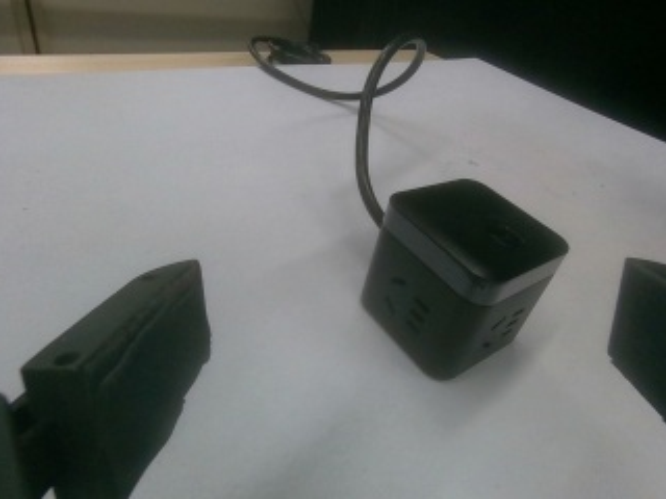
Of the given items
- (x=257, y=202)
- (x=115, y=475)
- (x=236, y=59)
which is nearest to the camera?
(x=115, y=475)

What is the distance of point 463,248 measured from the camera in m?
0.160

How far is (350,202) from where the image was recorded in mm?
280

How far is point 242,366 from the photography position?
17.5 cm

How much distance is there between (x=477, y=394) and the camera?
0.182 meters

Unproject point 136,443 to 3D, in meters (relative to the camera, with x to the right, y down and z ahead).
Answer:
(-0.027, 0.026, 0.063)

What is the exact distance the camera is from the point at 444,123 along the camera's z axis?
41.9 cm

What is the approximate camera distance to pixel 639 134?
525 millimetres

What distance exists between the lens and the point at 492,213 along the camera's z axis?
18.5 cm

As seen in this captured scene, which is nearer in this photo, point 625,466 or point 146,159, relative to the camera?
point 625,466

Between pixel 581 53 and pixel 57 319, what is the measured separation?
0.878m

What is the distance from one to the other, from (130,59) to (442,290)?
0.412 m

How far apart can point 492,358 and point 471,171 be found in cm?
19.1

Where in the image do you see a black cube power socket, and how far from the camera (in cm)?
(463,275), 15.5 cm

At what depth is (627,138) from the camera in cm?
50.5

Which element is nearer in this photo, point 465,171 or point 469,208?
point 469,208

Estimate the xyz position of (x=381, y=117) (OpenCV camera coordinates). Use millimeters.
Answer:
(44, -117, 399)

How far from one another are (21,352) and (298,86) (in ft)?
1.031
